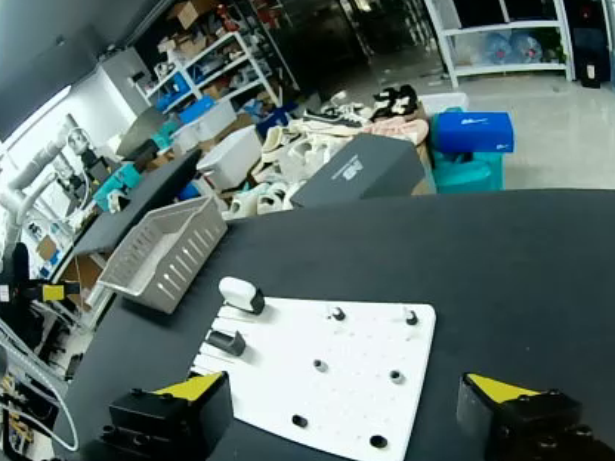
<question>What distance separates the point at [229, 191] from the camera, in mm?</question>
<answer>The point at [229, 191] sits about 1884 mm away.</answer>
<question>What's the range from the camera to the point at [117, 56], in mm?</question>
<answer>It's 3932 mm away.</answer>
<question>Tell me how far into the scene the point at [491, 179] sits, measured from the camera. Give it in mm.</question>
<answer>Approximately 1051 mm.</answer>
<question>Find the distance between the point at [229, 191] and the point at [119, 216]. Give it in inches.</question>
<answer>That's roughly 27.5 in.</answer>
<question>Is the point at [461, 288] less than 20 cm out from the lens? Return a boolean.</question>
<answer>false</answer>
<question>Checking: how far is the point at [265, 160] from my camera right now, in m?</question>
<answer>The depth is 1.228 m.</answer>
